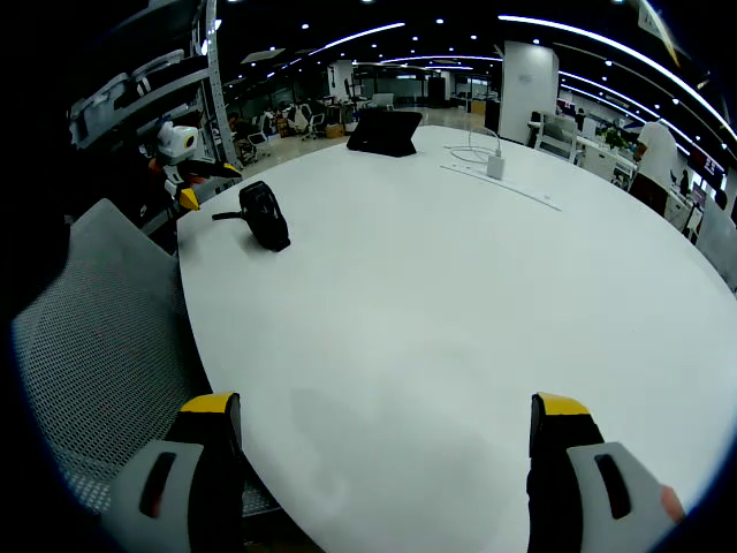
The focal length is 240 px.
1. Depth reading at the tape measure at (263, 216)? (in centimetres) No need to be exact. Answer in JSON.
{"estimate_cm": 30}
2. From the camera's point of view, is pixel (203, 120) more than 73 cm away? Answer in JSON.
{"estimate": true}
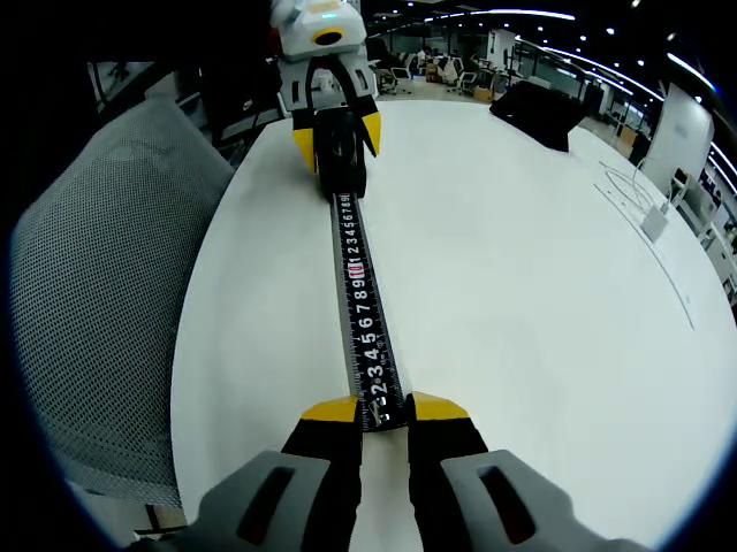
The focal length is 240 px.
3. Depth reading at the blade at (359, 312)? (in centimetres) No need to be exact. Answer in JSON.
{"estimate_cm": 15}
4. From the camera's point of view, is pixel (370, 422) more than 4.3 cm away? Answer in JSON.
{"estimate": true}
